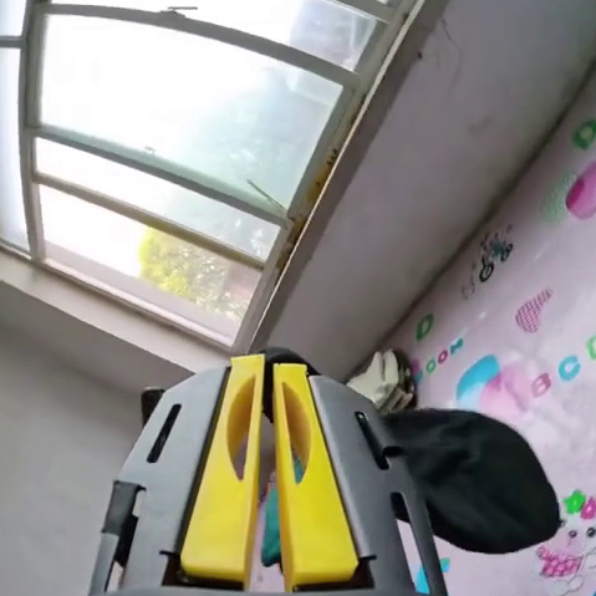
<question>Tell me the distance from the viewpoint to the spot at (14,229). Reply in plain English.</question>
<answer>The spot at (14,229) is at a depth of 1.77 m.</answer>
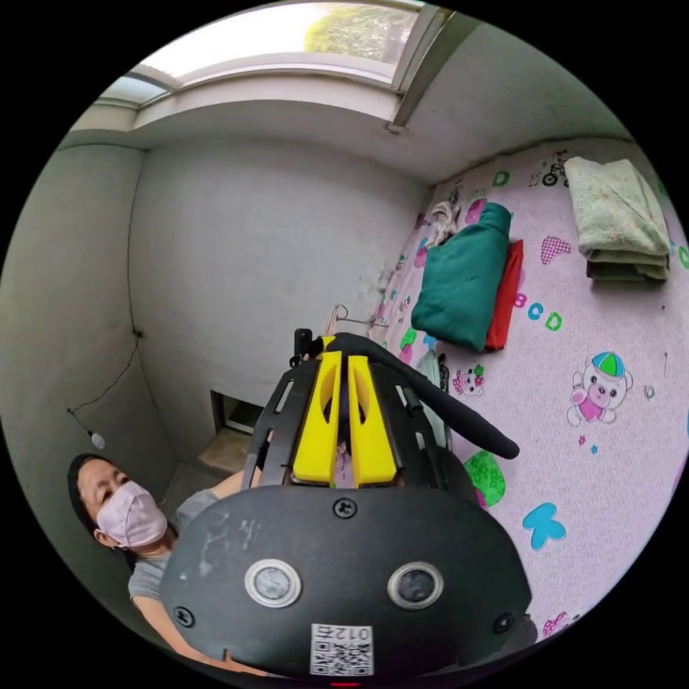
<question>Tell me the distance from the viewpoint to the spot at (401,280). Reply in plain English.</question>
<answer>The spot at (401,280) is at a depth of 1.45 m.</answer>
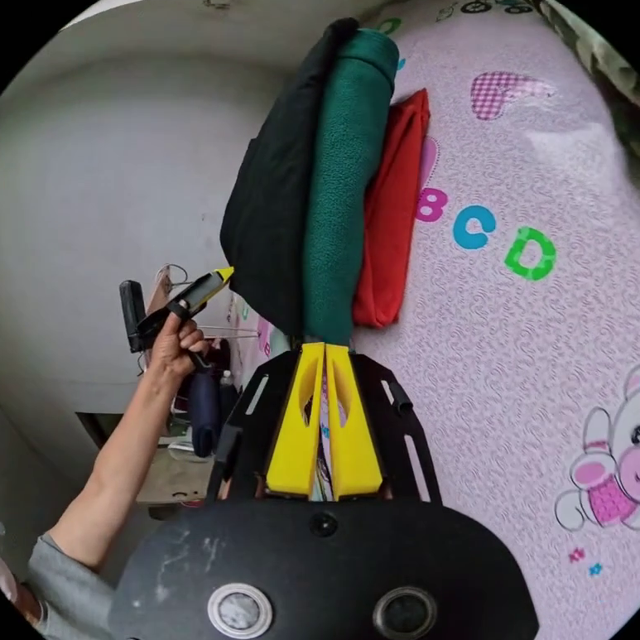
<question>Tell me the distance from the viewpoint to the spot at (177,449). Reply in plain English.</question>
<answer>The spot at (177,449) is at a depth of 0.88 m.</answer>
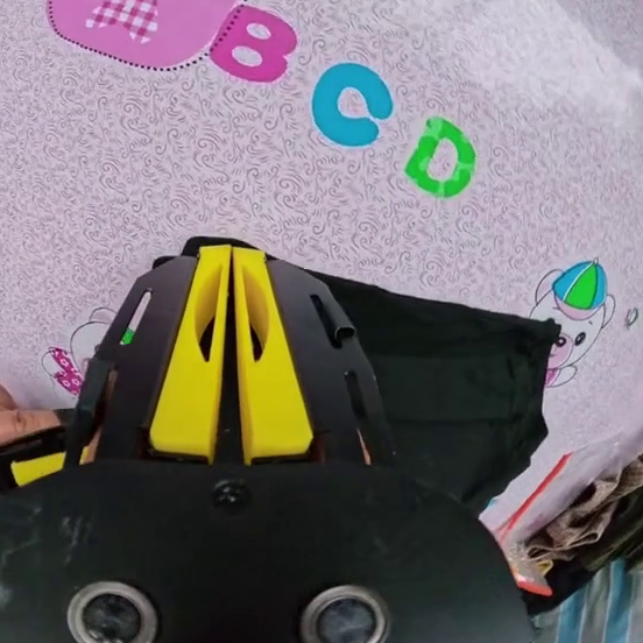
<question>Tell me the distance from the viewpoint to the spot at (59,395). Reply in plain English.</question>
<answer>The spot at (59,395) is at a depth of 0.29 m.</answer>
